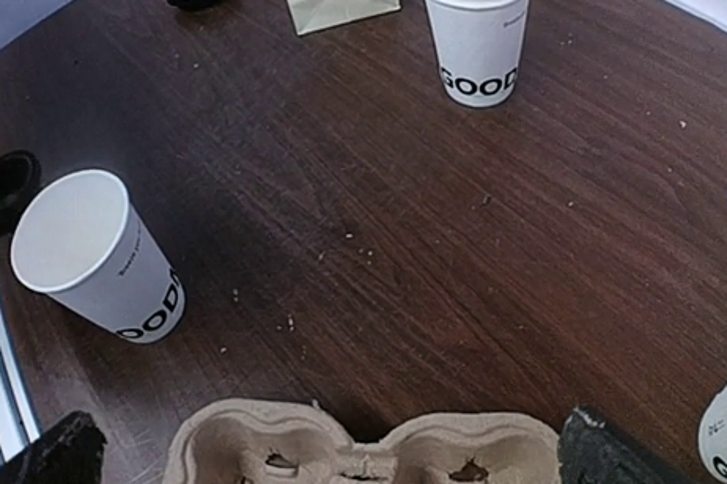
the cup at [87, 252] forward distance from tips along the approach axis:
7 in
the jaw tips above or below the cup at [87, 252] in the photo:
below
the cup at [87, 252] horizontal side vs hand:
left
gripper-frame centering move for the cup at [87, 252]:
left 5 in and down 3 in
